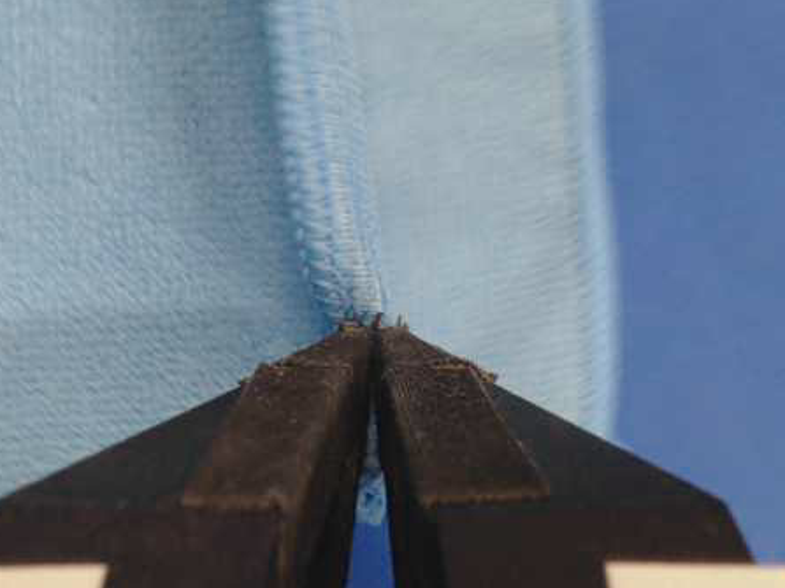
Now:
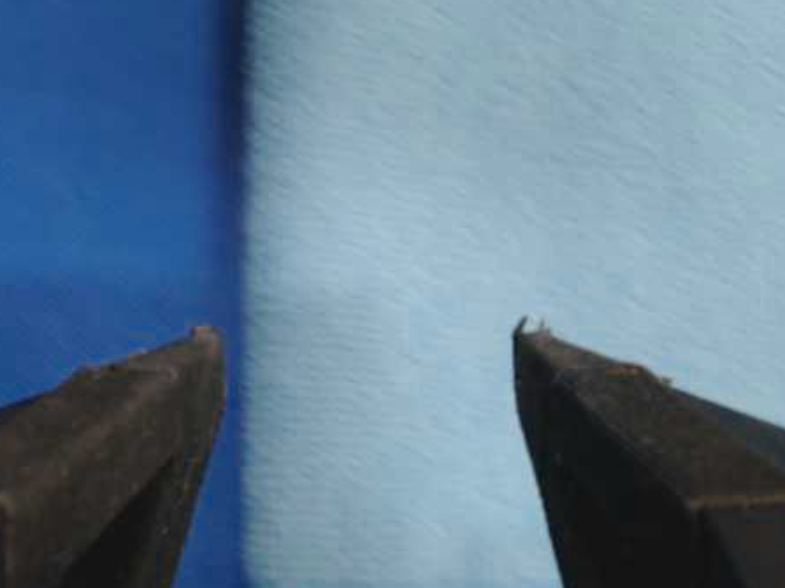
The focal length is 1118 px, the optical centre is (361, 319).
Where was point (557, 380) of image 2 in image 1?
on the gripper
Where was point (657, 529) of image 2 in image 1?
on the gripper
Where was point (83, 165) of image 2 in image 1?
out of view
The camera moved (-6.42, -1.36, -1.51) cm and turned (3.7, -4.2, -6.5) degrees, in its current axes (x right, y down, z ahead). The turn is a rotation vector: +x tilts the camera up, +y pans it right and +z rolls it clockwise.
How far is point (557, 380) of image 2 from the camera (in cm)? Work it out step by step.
In image 1: it moves with the camera, so can't triangulate
Depth ≈ 13.1 cm
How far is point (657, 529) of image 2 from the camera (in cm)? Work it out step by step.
In image 1: it moves with the camera, so can't triangulate
Depth ≈ 9.7 cm
